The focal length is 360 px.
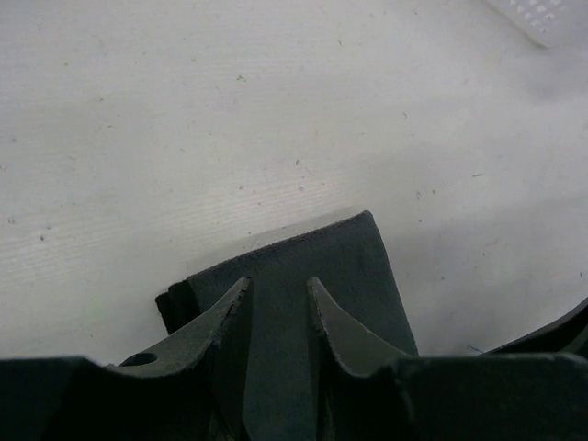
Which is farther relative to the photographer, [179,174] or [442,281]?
[442,281]

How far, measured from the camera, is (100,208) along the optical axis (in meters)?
0.212

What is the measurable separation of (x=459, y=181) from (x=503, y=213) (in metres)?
0.052

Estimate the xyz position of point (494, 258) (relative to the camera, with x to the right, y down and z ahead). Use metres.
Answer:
(0.163, 0.029, 0.298)

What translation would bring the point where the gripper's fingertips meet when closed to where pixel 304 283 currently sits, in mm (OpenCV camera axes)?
(11, 14, 84)

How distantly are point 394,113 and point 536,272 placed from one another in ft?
0.615

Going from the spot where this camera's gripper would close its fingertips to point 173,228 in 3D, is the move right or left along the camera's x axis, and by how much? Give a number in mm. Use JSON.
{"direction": "left", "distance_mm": 71}

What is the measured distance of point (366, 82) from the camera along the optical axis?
278 millimetres

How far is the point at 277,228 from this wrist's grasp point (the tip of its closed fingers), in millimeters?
98

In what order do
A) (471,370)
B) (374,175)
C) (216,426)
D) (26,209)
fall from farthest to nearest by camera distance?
1. (374,175)
2. (26,209)
3. (216,426)
4. (471,370)

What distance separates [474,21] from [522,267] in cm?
22.4

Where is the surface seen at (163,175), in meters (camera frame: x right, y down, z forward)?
(-0.086, -0.030, 0.225)

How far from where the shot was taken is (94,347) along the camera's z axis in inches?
8.02

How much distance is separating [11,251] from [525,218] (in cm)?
37.8

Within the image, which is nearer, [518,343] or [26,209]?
[26,209]

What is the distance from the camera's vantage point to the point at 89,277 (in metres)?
0.207

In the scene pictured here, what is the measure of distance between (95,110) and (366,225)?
7.40 inches

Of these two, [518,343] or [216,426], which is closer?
[216,426]

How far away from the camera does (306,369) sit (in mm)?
226

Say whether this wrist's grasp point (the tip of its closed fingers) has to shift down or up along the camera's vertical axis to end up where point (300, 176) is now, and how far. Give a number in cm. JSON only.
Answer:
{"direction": "up", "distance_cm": 5.7}

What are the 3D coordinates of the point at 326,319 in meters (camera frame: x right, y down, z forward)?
(0.007, 0.026, 0.098)

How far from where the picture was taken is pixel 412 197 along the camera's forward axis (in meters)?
0.279

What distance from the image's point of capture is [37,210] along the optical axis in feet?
0.663

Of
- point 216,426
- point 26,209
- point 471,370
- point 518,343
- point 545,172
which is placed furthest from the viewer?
point 545,172

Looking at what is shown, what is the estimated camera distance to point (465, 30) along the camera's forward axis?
31.5 cm

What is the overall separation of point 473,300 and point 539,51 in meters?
0.252

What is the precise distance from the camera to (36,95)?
8.20 inches
